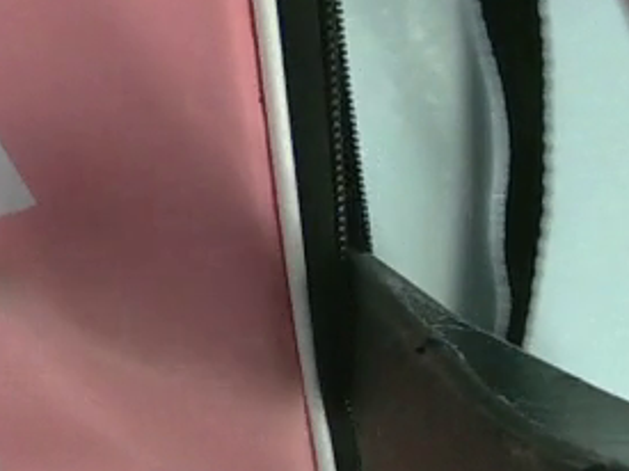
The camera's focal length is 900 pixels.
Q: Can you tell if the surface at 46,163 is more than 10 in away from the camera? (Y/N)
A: N
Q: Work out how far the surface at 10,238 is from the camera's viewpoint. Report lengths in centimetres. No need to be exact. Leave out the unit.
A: 15
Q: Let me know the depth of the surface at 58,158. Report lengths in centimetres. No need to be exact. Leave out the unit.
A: 14
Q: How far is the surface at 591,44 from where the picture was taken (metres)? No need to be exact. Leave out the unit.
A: 0.21
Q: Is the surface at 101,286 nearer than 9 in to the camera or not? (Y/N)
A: Y
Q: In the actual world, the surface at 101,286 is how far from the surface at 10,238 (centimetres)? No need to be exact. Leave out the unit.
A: 2
